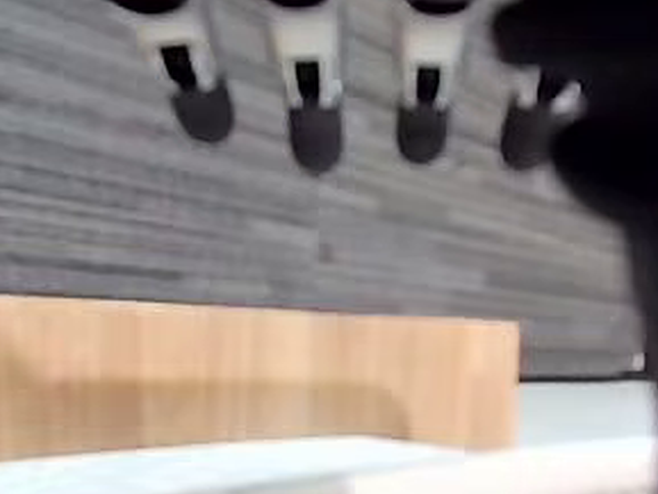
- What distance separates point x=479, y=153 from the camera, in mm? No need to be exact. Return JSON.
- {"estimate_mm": 1022}
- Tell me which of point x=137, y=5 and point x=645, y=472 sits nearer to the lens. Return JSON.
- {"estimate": "point x=137, y=5"}
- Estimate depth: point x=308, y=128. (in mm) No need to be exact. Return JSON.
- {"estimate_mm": 158}
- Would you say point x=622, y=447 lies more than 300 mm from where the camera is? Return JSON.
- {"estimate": false}
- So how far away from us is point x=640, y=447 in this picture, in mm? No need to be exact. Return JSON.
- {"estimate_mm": 178}
